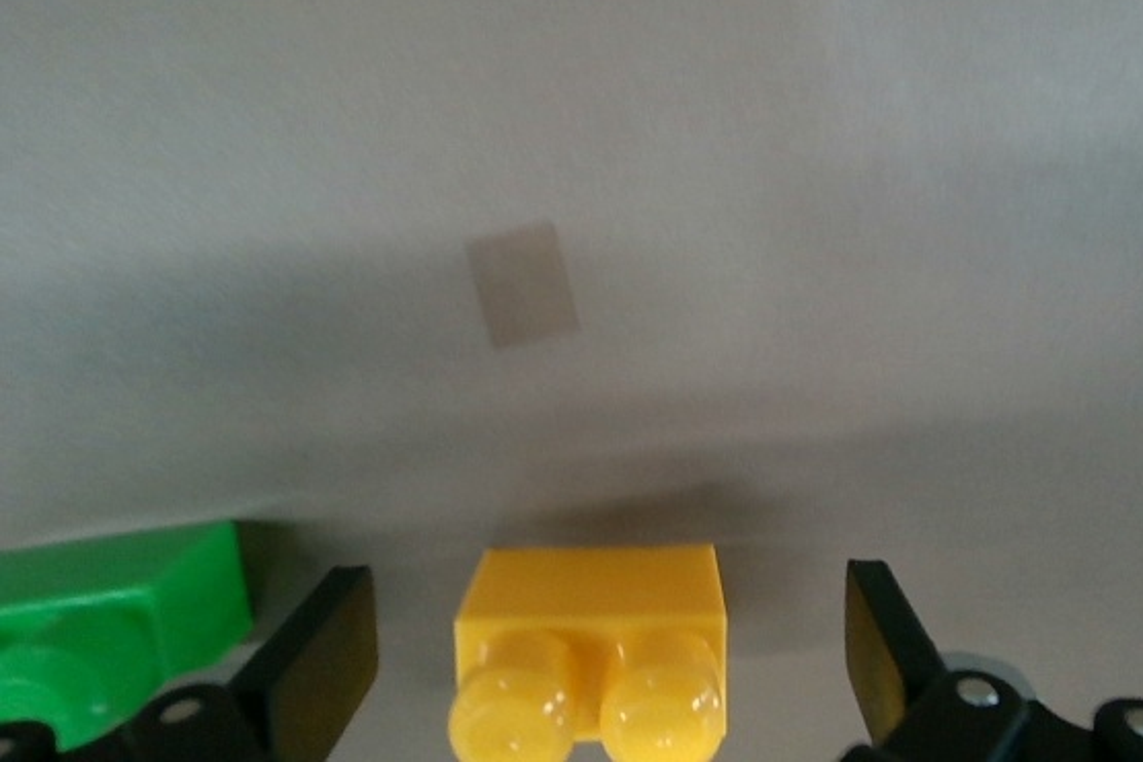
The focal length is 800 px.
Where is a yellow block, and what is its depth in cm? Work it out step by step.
Position in the image: (582, 643)
Edges: (457, 653), (724, 653)
Apparent size = 724 - 457 = 267 px
True size ≈ 6.0 cm
Distance = focal length · true size / apparent size = 800 · 6.0 / 267 = 18.0 cm
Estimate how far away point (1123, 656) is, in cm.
22.4
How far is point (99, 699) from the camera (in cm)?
15.9
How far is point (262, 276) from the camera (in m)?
0.203
